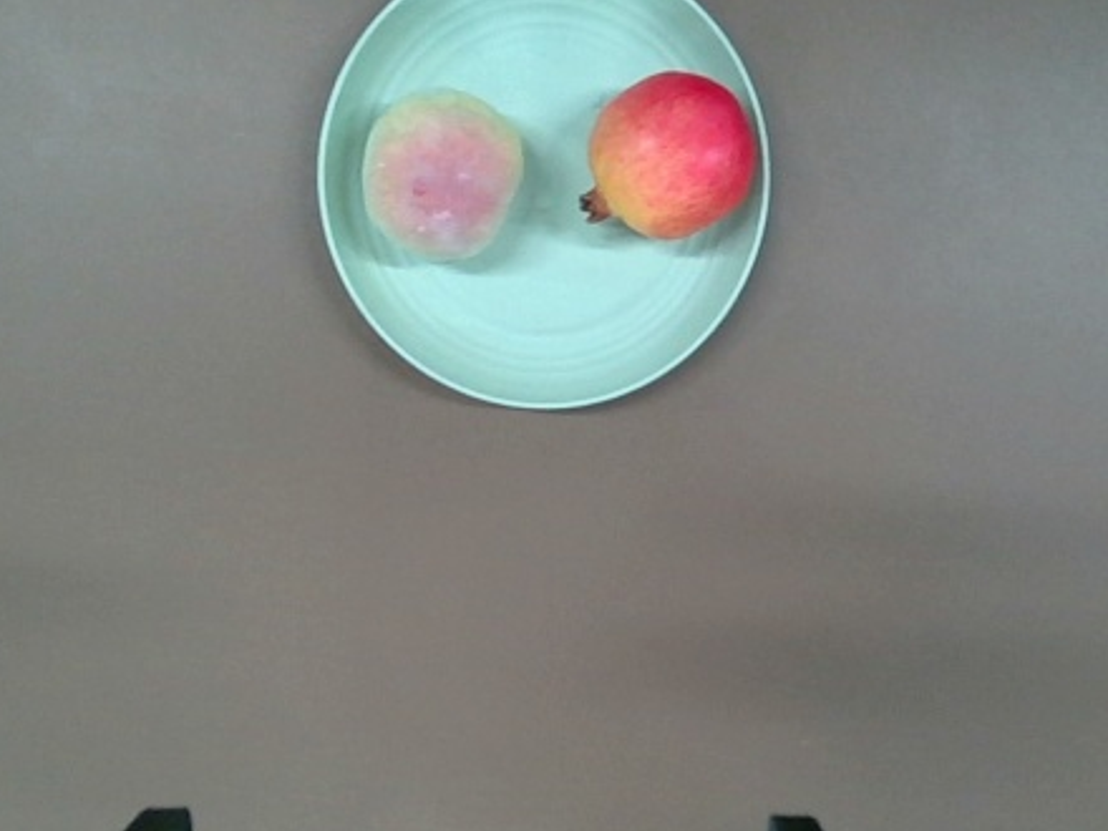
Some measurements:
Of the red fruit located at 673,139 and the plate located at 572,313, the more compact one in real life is the red fruit.
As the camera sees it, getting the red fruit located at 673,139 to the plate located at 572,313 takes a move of 2 in left, 3 in down and 3 in forward.
